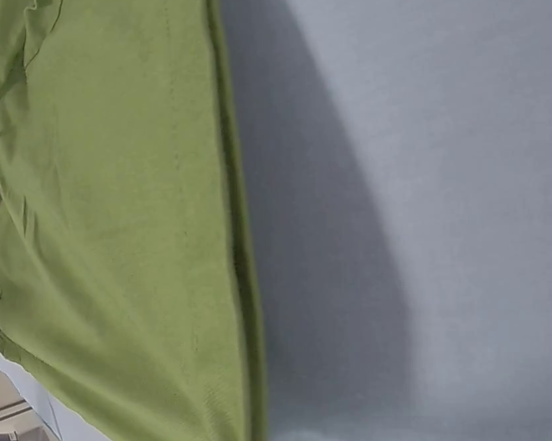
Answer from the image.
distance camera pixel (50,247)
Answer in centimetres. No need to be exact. 18 cm, roughly.
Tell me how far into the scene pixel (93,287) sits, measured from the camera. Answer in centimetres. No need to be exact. Pixel (93,287) sits about 16 cm away.
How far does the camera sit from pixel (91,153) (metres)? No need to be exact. Somewhere near 0.14 m.
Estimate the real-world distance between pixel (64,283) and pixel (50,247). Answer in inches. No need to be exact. Approximately 1 in.
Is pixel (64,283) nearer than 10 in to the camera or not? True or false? true
